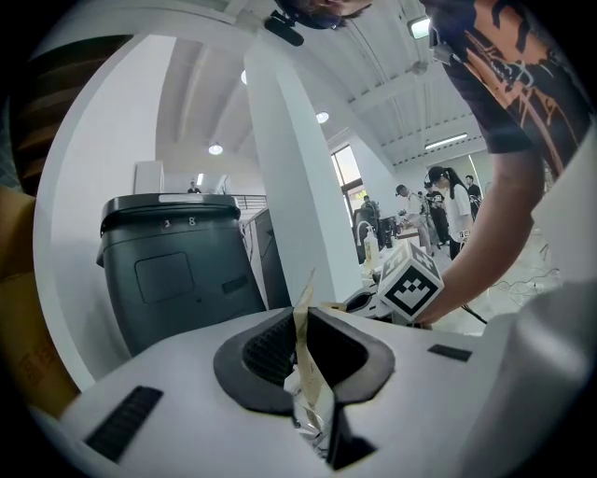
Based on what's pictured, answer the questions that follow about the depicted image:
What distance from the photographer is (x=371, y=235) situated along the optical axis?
91.9 centimetres

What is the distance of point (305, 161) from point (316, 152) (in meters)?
0.091

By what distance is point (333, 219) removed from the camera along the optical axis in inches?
18.08

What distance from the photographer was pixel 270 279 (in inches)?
34.12

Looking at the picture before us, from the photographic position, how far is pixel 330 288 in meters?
0.421

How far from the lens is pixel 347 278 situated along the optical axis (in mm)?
466

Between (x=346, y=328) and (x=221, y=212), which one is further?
(x=221, y=212)

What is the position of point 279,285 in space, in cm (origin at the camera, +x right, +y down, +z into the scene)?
(-11.8, 27.9, 80.3)

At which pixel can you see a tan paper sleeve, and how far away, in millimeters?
[303,323], 95 millimeters

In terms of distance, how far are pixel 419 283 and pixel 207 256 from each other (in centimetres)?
53.5

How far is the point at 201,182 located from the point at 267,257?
5184mm

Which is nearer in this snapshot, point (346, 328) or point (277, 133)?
point (346, 328)

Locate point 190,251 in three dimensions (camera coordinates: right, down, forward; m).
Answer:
(-0.344, 0.044, 0.382)

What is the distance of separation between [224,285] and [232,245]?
15.6 centimetres

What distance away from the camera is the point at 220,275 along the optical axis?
1.463 ft

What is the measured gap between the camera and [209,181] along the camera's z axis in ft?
14.593

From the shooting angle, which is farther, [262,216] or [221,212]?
[262,216]

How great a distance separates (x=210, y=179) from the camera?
175.40 inches
